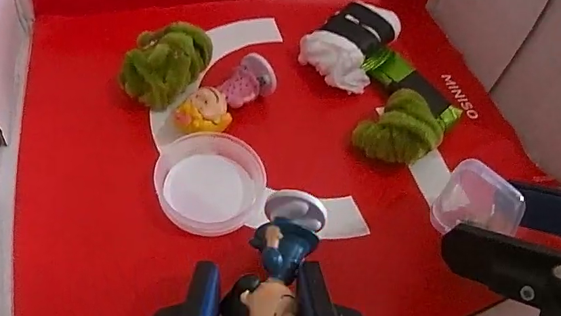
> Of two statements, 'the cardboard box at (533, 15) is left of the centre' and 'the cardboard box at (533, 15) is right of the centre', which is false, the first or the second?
The first
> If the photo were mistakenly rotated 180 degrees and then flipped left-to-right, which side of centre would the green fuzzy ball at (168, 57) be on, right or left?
Left
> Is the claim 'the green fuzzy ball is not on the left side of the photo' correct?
No
